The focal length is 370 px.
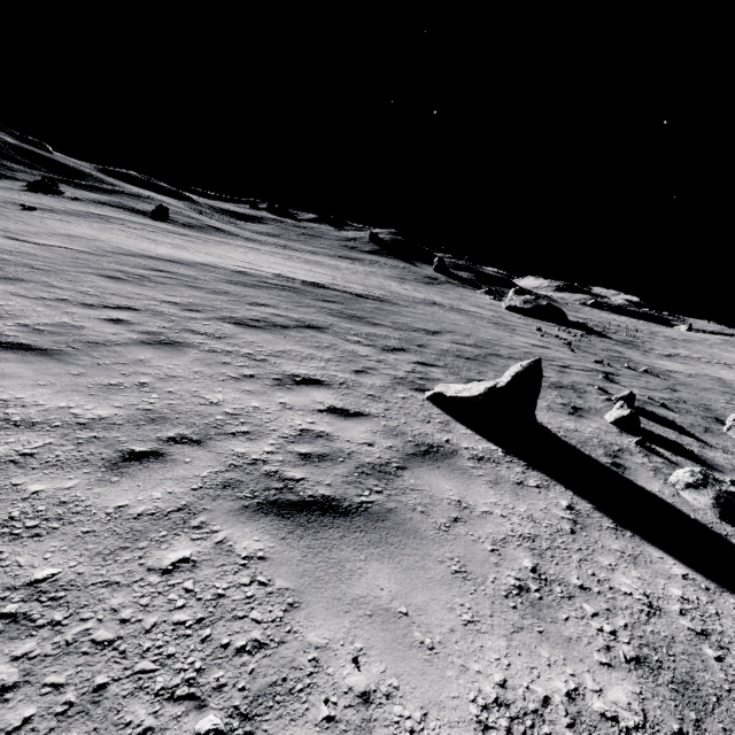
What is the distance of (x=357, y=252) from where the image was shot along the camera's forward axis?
71.3 meters

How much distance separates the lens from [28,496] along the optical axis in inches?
86.2

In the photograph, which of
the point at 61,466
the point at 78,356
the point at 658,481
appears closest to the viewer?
the point at 61,466

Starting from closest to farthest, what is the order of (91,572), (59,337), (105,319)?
1. (91,572)
2. (59,337)
3. (105,319)

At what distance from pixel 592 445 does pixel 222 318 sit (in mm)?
7321

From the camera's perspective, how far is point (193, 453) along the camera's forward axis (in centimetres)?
301

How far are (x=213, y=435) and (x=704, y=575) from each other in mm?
4437

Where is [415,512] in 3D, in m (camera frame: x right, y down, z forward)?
(0.39, 1.18, 2.98)

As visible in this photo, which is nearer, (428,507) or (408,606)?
(408,606)

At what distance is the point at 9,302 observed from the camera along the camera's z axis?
18.1 ft

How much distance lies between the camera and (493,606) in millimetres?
2260

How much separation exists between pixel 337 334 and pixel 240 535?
23.0ft

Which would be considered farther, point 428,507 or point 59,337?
point 59,337

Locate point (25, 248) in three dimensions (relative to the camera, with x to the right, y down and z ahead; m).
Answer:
(-9.33, -3.25, 10.04)

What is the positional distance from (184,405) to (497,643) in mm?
3305

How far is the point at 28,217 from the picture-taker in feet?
55.6

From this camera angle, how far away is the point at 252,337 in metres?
7.01

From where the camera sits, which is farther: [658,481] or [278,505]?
[658,481]

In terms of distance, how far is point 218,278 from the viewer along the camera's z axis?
43.1 feet

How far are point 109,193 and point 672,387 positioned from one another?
59243mm

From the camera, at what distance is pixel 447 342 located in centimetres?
1168

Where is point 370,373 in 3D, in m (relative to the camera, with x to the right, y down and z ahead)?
(0.05, 0.11, 6.59)

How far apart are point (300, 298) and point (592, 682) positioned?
12.6 m
